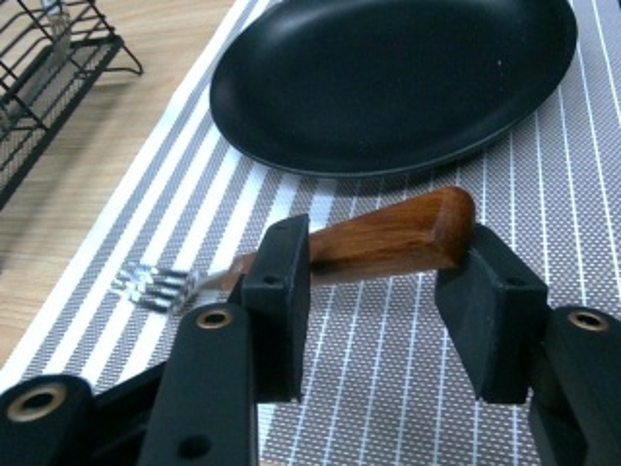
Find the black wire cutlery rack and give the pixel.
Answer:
(10, 107)

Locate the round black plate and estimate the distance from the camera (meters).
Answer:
[389, 78], 0.258 meters

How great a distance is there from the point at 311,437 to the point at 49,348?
14.8 cm

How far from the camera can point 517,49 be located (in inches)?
9.23

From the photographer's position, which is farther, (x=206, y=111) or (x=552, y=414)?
(x=206, y=111)

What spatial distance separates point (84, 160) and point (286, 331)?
11.64 inches

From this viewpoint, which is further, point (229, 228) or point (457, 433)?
point (229, 228)

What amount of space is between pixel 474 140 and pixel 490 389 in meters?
0.140

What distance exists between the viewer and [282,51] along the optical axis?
11.90 inches

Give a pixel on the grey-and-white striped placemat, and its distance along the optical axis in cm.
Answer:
(544, 183), 19.3 cm

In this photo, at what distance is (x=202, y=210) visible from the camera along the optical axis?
247 mm

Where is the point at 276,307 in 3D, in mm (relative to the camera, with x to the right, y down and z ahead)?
(-6, 13, 76)

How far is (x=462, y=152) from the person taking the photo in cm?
18.7

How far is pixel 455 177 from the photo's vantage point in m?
0.210

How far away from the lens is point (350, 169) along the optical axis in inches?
7.96

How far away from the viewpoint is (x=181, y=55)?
0.369 metres

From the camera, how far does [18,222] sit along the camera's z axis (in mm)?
292

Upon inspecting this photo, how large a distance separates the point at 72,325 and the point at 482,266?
0.217 meters

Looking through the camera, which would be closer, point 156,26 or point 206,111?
point 206,111

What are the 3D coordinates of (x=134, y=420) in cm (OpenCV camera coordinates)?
(-2.7, 2.9, 6.7)
